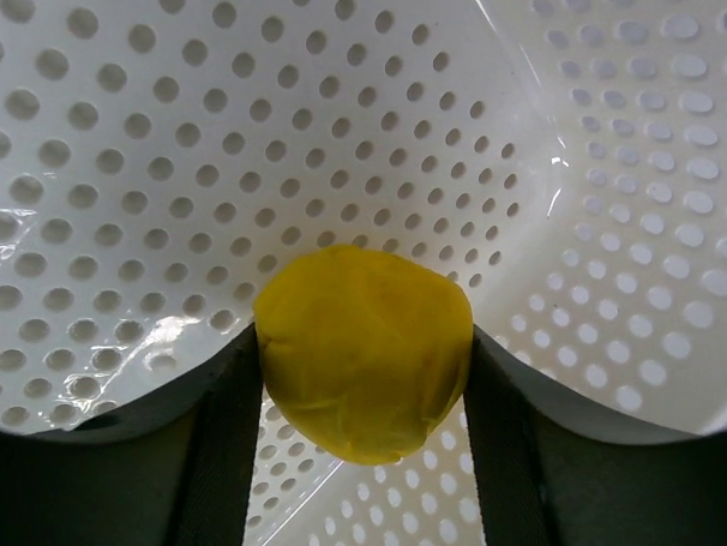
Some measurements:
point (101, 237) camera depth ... 13 centimetres
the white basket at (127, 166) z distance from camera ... 12 centimetres
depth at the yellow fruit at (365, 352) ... 12 centimetres
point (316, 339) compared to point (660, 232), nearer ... point (316, 339)
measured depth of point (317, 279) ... 12 centimetres
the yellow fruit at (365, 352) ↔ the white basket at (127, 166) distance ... 8 centimetres
